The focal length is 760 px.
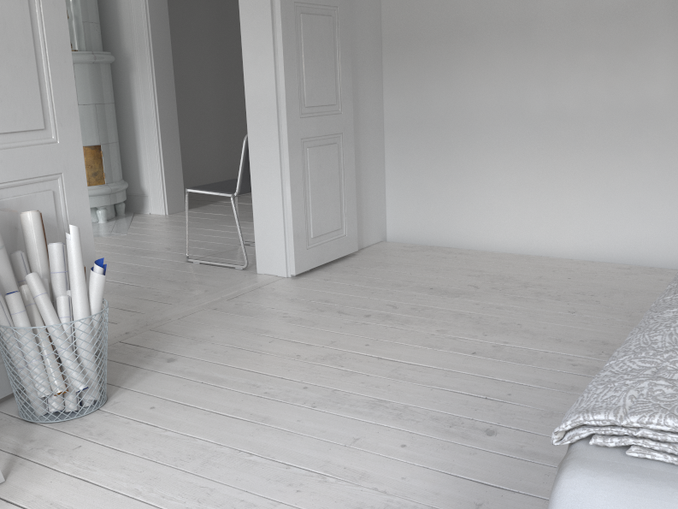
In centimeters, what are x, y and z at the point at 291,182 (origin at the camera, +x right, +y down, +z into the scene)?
(-26, -39, 415)

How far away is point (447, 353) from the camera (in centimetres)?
304

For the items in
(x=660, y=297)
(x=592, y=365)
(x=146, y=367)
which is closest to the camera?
(x=660, y=297)

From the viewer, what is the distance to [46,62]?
2.84m

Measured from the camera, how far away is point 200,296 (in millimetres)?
4007

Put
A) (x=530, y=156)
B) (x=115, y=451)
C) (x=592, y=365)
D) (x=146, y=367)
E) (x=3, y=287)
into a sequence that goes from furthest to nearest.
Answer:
(x=530, y=156) > (x=146, y=367) > (x=592, y=365) > (x=3, y=287) > (x=115, y=451)

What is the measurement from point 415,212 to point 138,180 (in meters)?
2.75

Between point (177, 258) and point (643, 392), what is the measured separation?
4.00 metres

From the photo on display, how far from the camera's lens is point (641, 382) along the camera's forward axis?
1229 millimetres

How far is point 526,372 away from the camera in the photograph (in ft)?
9.23

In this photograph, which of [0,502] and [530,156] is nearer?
[0,502]

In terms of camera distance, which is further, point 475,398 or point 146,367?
point 146,367

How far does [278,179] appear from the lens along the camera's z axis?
13.8 ft

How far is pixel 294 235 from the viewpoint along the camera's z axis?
423 cm

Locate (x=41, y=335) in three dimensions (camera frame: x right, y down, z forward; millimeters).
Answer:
(-1000, 274, 2600)

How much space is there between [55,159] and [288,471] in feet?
5.01

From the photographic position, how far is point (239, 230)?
4.50m

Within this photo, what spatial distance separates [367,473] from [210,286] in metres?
2.24

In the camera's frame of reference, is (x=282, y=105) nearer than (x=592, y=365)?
No

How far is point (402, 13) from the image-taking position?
15.8 feet

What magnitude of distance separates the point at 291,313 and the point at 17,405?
4.44 ft

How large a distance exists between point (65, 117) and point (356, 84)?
2204mm

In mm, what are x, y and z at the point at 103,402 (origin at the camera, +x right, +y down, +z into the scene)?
(-832, 522, 2715)
